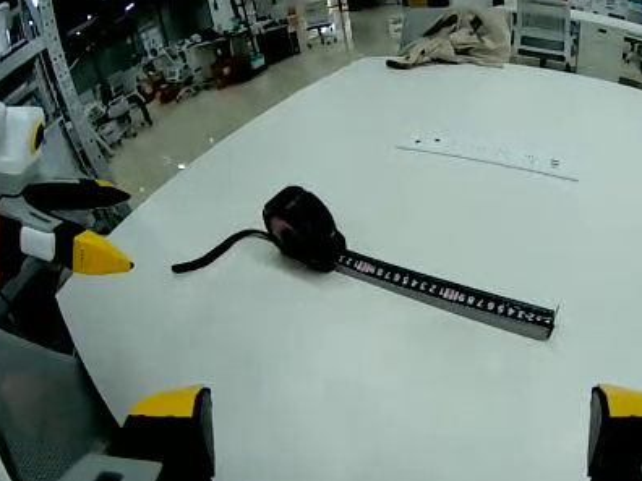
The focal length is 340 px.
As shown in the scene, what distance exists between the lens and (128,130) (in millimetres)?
4084

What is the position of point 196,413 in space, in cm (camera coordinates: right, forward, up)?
(-4.0, 9.1, -5.1)

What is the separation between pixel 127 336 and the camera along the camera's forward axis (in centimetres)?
40.0

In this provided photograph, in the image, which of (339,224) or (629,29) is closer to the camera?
(339,224)

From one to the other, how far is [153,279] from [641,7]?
6.043m

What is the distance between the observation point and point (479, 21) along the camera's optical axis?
93.1 centimetres

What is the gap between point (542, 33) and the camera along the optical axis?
6.637ft

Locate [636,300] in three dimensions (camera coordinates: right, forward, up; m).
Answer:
(0.313, 0.235, -0.067)

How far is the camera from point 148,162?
3.067 metres

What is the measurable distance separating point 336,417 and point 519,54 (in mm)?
3062

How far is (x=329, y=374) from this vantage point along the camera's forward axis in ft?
0.965

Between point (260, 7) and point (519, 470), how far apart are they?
6.392 meters

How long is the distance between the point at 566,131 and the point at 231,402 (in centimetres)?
66.2

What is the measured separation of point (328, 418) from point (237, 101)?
12.887 feet

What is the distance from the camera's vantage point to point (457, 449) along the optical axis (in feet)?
0.698

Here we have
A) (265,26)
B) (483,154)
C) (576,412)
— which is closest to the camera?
(576,412)

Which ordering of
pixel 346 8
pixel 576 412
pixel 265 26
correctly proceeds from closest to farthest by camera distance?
pixel 576 412 < pixel 265 26 < pixel 346 8

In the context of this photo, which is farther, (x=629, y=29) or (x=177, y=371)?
(x=629, y=29)

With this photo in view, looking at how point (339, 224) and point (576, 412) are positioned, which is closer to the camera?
point (576, 412)

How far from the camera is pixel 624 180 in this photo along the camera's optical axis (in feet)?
1.166

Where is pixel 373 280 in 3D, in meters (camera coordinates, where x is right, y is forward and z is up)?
(0.054, 0.353, -0.042)

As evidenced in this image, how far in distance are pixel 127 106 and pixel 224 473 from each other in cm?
491.1

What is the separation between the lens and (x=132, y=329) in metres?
0.406
